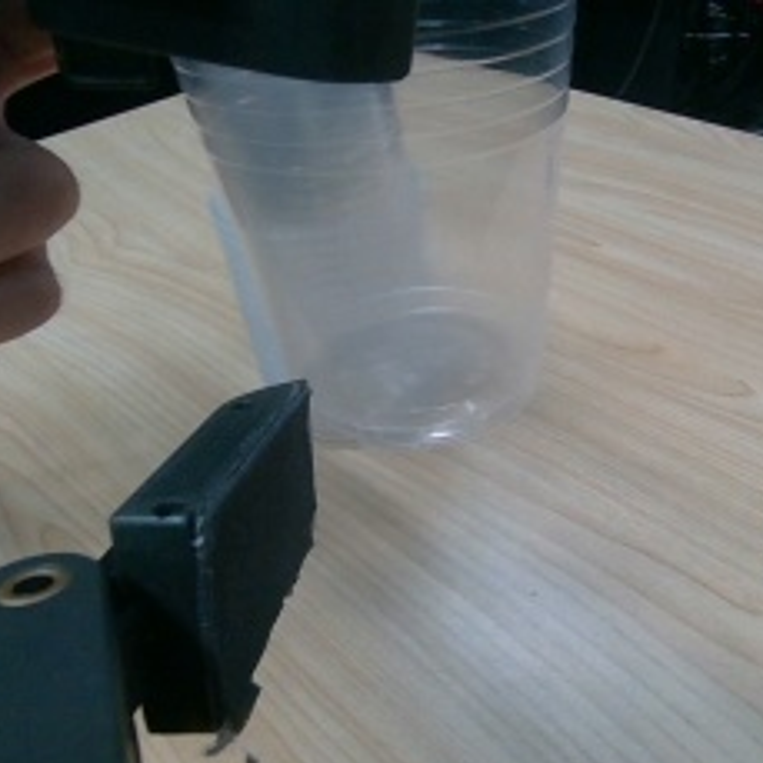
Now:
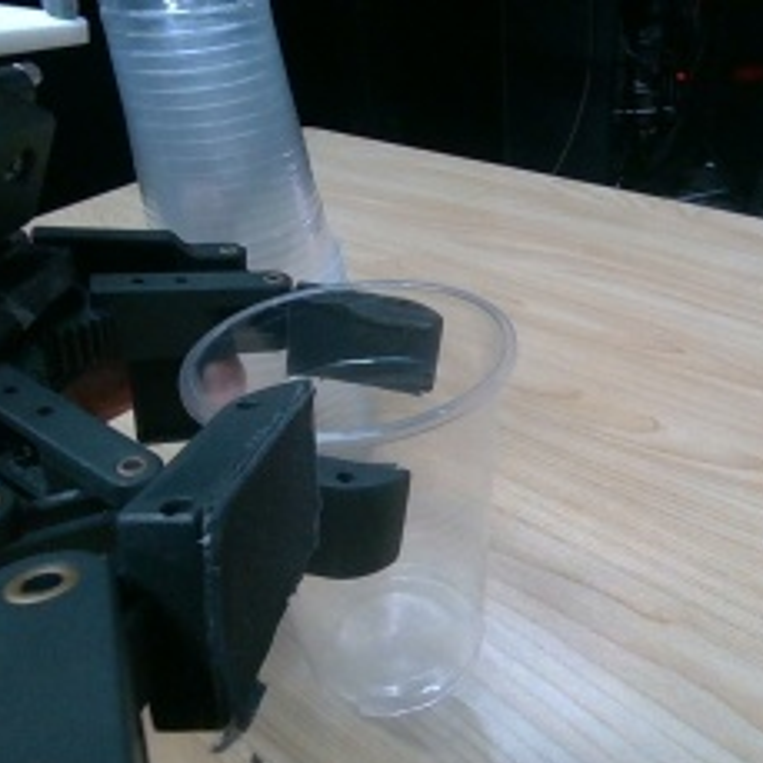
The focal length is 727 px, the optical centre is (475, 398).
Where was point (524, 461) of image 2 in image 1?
[602, 422]
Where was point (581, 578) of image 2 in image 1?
[664, 557]
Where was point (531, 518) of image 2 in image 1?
[609, 485]
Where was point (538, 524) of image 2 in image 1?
[616, 493]
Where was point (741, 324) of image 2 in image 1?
out of view
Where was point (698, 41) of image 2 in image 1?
out of view
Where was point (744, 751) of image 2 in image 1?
out of view
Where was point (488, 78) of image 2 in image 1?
out of view
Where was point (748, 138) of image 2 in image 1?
out of view
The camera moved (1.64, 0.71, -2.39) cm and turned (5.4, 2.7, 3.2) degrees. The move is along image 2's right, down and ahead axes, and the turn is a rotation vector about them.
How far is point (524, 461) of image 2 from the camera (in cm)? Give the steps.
Match in image 1: (602, 422)
Lens distortion: small
Without the rotation = (602, 422) rotated by (-5.4, -2.7, -3.2) degrees = (571, 484)
Parallax in x = 571 - 524 = 47 px
Pixels from centre = 571 - 475 = 96 px
Depth = (focal length * move right - pixels from centre * move ahead) / parallax = (727 * 1.64 - 96 * (-2.39)) / 47 = (1192.28 - (-229.44)) / 47 = 1421.72 / 47 = 30.2 cm
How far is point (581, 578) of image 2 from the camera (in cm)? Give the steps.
Match in image 1: (664, 557)
Lens distortion: small
Without the rotation = (664, 557) rotated by (-5.4, -2.7, -3.2) degrees = (643, 618)
Parallax in x = 643 - 581 = 62 px
Pixels from centre = 643 - 475 = 168 px
Depth = (focal length * move right - pixels from centre * move ahead) / parallax = (727 * 1.64 - 168 * (-2.39)) / 62 = (1192.28 - (-401.52)) / 62 = 1593.8 / 62 = 25.7 cm
